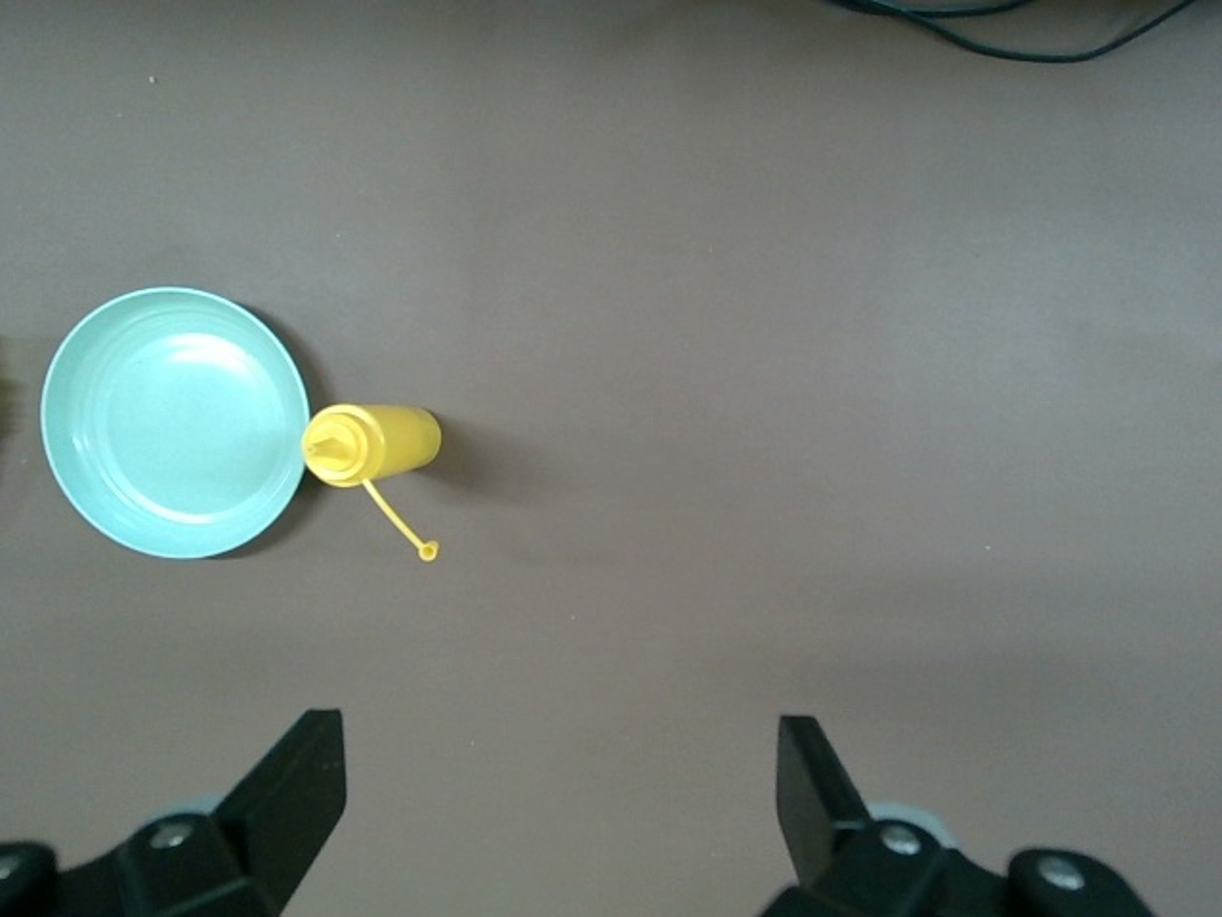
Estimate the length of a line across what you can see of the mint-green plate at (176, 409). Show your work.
Real size ≈ 19.8 cm
Edges: (175, 289), (175, 556)
Size in pixels = 556 - 289 = 267 px
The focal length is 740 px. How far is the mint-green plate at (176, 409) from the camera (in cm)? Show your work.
Distance = focal length * real size / size in pixels = 740 * 19.8 / 267 = 54.9 cm
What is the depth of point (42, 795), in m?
0.59
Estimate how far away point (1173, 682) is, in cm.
56.6
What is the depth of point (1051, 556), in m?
0.56
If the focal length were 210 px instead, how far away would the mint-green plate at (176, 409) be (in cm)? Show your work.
Distance = focal length * real size / size in pixels = 210 * 19.8 / 267 = 15.6 cm
